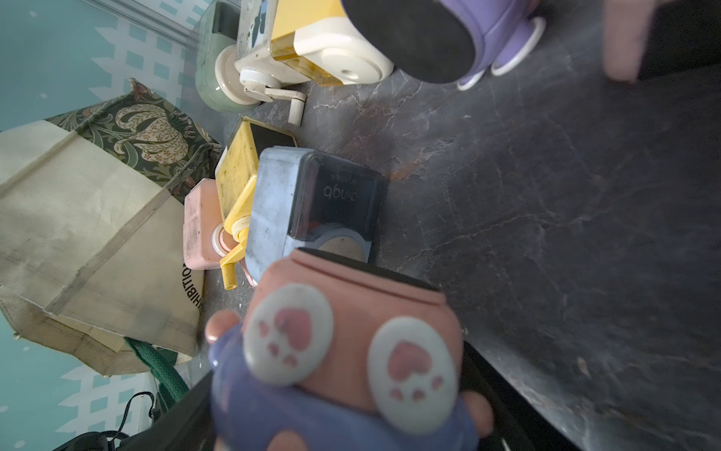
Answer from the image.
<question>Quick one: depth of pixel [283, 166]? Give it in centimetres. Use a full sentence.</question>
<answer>The range from the camera to pixel [283, 166] is 13.4 centimetres.</answer>
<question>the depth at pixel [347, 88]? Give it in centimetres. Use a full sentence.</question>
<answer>The distance from the camera to pixel [347, 88] is 18.7 centimetres.</answer>
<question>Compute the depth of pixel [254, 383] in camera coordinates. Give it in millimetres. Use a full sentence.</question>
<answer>The range from the camera to pixel [254, 383] is 59 millimetres.</answer>
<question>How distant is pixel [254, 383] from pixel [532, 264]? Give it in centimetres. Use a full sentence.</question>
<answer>The distance of pixel [532, 264] from pixel [254, 383] is about 10.6 centimetres.</answer>
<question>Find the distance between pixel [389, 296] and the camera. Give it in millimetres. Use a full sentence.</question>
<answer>Pixel [389, 296] has a depth from the camera of 65 millimetres.</answer>
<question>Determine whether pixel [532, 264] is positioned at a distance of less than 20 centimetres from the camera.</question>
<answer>Yes.</answer>
